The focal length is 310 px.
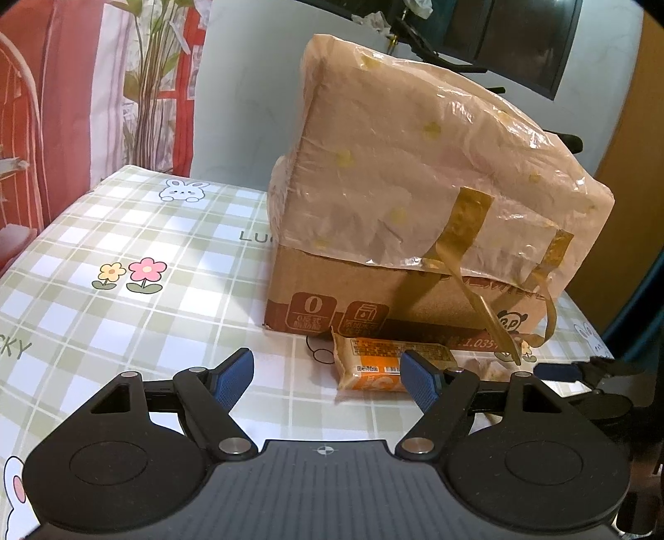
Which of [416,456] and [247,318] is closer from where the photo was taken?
[416,456]

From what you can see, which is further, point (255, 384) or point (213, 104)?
point (213, 104)

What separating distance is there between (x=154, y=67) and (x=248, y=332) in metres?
0.556

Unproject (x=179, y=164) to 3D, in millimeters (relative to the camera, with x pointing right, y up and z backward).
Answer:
(-371, 295, -687)

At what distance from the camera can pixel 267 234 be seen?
38.3 cm

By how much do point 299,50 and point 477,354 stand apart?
4.293 feet

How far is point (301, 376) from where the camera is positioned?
0.240m

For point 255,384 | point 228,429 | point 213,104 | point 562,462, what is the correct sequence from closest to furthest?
1. point 562,462
2. point 228,429
3. point 255,384
4. point 213,104

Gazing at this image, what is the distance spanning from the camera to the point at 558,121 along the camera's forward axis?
940 mm

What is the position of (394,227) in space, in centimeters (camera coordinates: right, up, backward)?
(4.5, 3.5, -19.8)

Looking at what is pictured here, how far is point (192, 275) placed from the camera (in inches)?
11.56

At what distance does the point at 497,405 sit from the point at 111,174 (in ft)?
2.068

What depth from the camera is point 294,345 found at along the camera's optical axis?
0.262 metres

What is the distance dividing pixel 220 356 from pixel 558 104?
1552 millimetres

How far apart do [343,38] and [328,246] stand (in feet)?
4.805

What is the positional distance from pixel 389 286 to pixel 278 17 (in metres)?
1.219

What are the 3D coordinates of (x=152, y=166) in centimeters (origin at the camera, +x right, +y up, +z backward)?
(-39.0, 25.7, -58.8)

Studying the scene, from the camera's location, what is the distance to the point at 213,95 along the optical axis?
931 millimetres

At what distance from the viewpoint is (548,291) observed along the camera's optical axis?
0.821ft

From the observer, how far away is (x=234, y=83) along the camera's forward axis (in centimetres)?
95.5

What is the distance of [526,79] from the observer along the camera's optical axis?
39.59 inches

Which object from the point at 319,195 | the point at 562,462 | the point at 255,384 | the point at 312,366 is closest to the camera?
the point at 562,462

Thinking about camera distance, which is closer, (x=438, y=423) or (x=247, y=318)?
(x=438, y=423)
